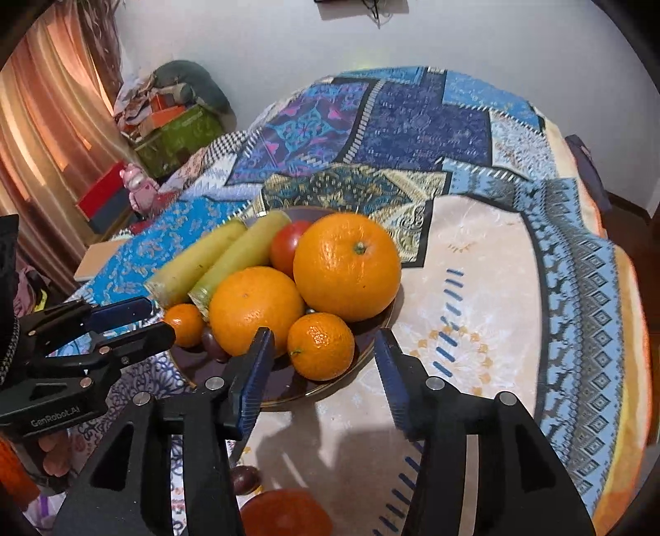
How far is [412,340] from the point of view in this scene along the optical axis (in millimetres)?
154

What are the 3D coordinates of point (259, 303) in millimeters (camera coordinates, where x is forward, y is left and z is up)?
(143, 36, -17)

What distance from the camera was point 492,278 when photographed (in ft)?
0.487

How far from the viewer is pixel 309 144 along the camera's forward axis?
1.218 ft

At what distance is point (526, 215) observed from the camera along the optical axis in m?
0.172

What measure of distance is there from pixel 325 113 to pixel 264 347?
43.6cm

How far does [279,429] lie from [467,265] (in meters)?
0.170

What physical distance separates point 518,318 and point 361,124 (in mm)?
364

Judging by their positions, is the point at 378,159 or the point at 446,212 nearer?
the point at 446,212

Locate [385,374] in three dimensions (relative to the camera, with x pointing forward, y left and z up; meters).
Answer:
(0.092, -0.025, -0.040)

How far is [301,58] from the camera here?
0.960m

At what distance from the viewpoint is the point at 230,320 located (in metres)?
0.143

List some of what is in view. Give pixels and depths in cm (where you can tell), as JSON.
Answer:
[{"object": "dark grape", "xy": [246, 478], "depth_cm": 10.8}, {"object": "red-orange fruit", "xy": [285, 513]}, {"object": "dark brown plate", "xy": [288, 387], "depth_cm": 14.1}]

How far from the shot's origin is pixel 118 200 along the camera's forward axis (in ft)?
2.486

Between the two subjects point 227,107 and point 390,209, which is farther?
point 227,107

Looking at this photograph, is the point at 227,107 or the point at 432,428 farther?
the point at 227,107

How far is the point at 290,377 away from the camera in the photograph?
149 mm

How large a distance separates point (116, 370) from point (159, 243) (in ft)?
0.828
